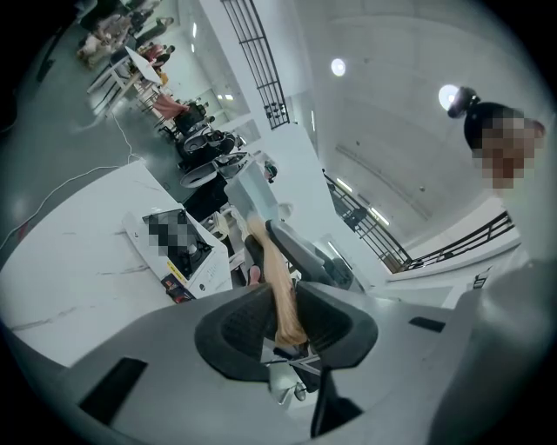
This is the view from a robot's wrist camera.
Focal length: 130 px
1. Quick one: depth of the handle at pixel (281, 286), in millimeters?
around 98 millimeters
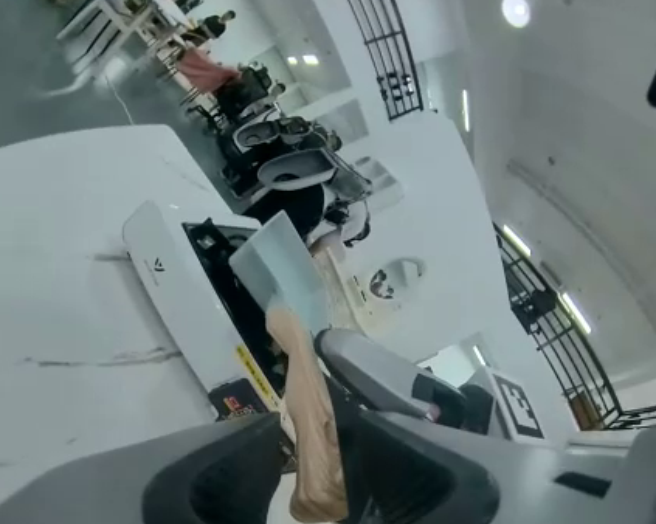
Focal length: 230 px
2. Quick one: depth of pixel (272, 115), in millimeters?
around 3038 millimeters
